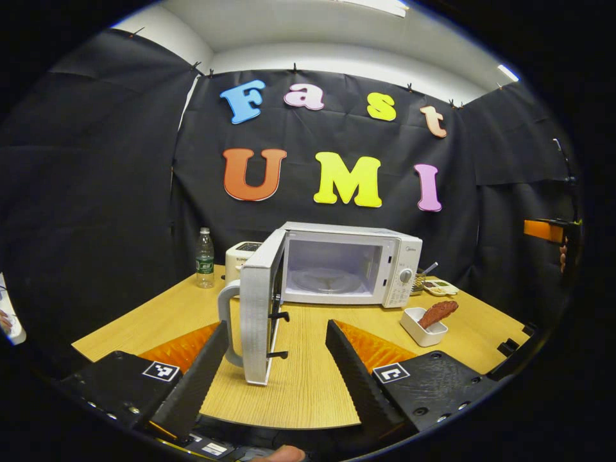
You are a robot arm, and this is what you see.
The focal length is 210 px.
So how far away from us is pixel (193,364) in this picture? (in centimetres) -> 6.9 centimetres
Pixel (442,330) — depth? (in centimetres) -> 34.2 centimetres
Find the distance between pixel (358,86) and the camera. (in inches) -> 36.1 inches
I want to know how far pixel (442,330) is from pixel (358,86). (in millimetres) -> 1367 millimetres
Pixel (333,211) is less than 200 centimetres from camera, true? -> Yes
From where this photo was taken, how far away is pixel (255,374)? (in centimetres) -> 19.9 centimetres
